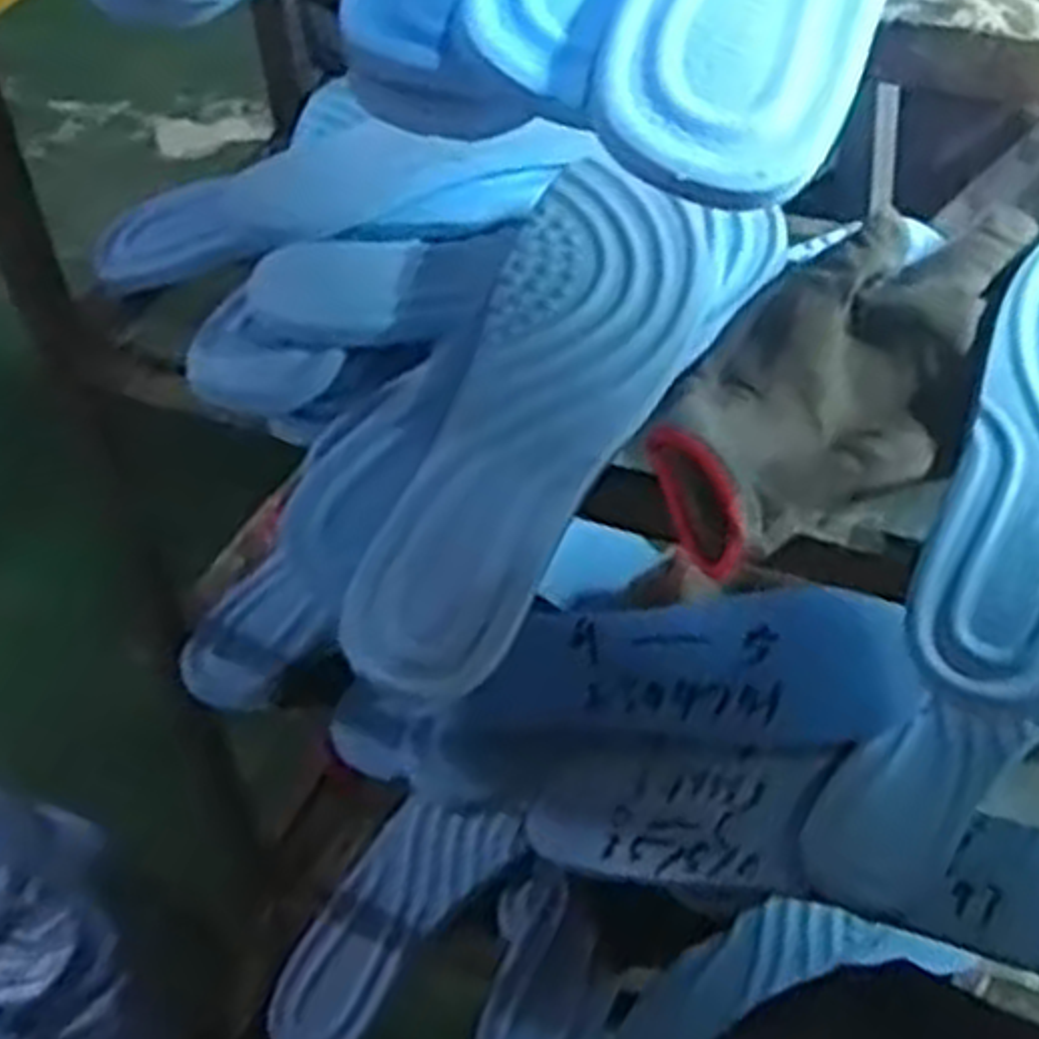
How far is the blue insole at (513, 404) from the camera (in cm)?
55.0
